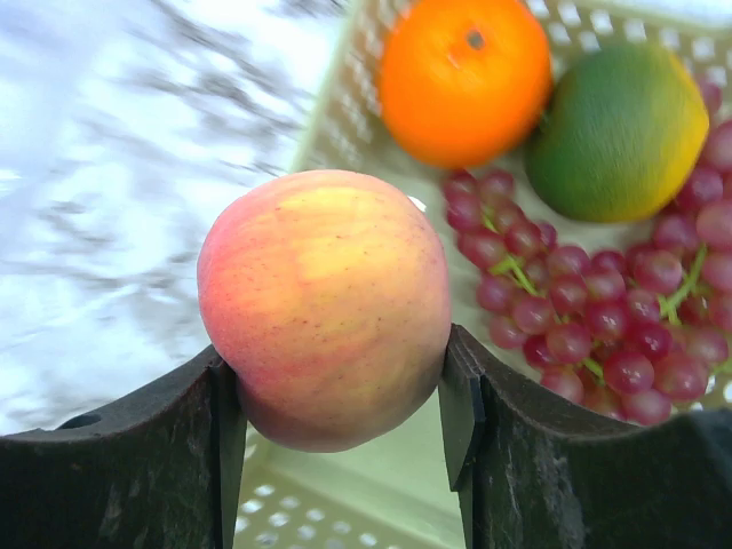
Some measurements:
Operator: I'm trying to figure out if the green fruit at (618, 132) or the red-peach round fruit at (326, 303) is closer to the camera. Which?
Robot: red-peach round fruit
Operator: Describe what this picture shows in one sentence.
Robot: A black gripper holds a red and yellow apple-like fruit above a pale green perforated basket containing an orange fruit, a green fruit with a yellow patch, and red grapes, on a white and grey surface.
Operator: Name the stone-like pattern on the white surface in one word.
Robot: Marbled
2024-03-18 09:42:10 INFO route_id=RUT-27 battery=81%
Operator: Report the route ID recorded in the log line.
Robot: The route ID is RUT-27.
